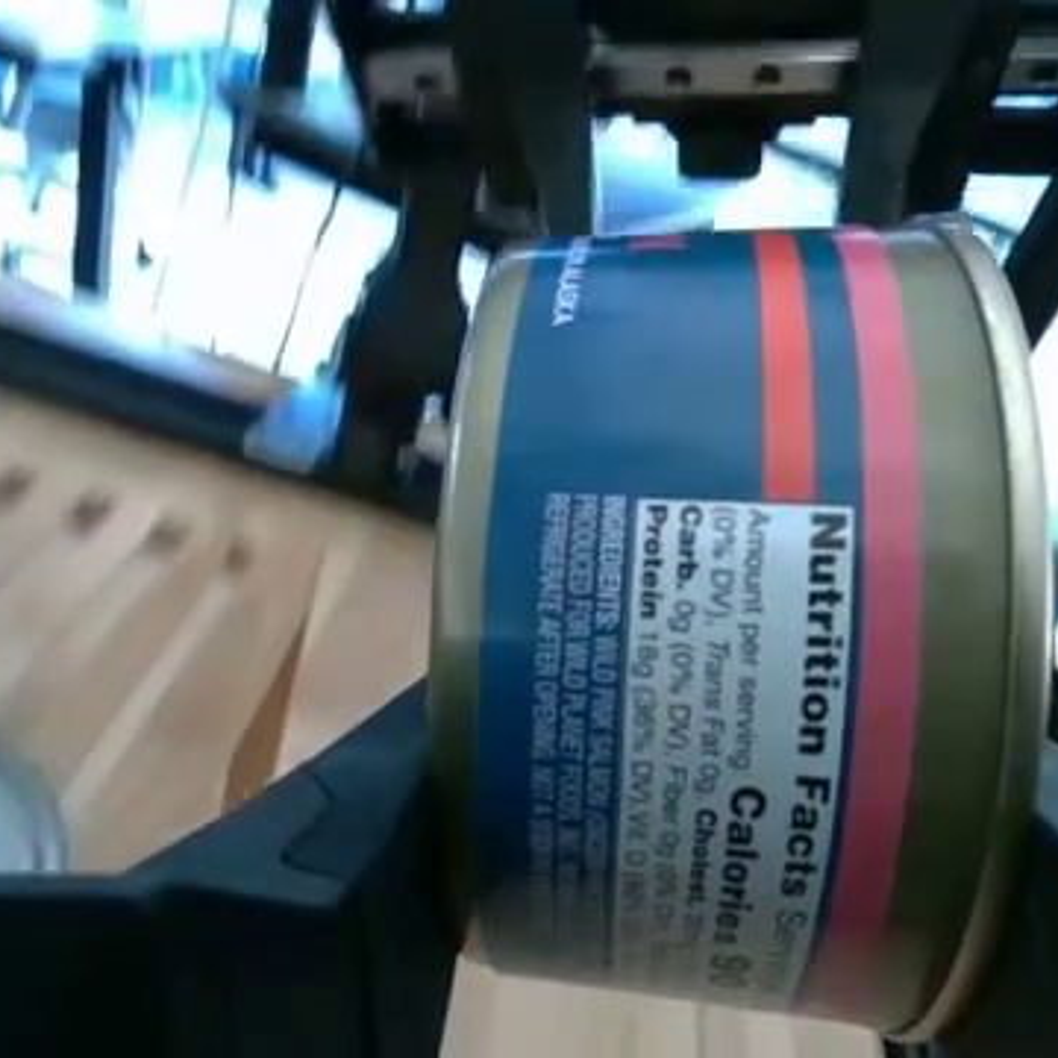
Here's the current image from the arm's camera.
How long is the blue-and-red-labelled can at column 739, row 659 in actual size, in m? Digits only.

0.067

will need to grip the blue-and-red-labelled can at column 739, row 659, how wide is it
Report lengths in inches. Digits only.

1.7

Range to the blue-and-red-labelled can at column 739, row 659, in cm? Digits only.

6.7

